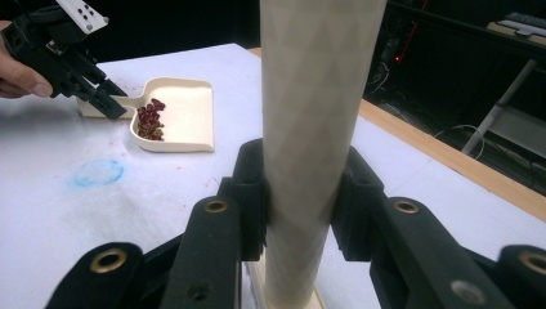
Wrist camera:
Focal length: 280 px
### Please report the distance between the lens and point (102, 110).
0.361m

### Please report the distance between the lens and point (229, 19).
1.351m

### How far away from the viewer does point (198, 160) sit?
0.348m

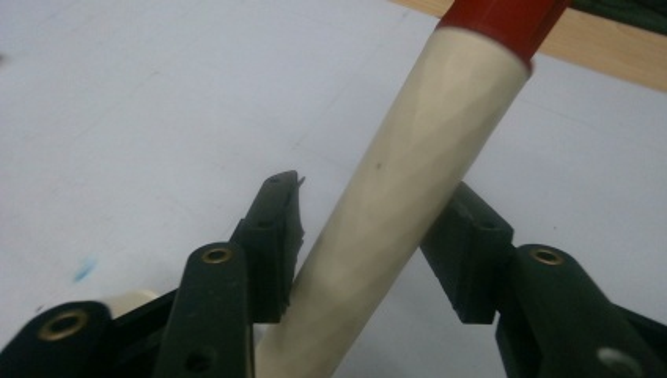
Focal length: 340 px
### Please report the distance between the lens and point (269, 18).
0.266m

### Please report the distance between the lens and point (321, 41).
0.251m

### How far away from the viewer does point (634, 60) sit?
0.263m

